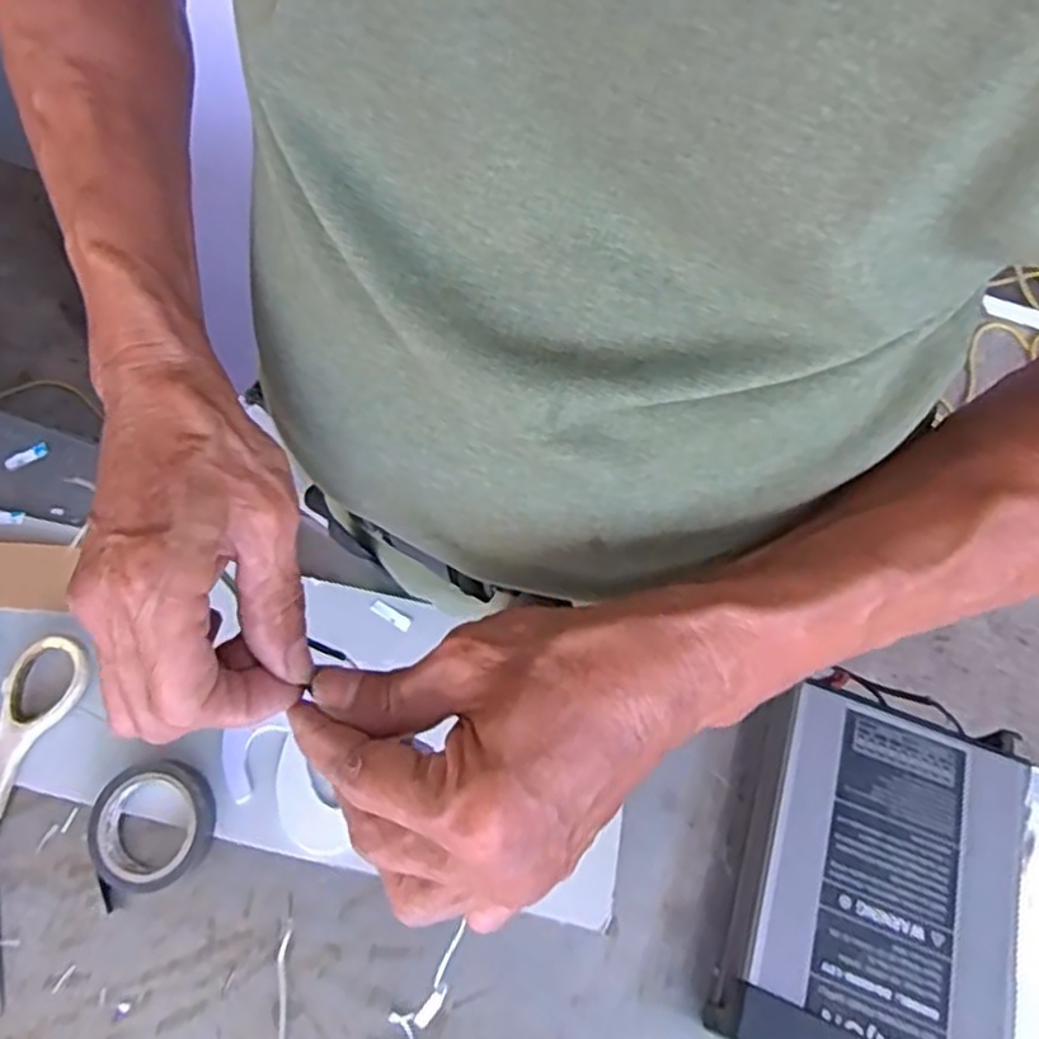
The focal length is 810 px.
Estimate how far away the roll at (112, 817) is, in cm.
40.5
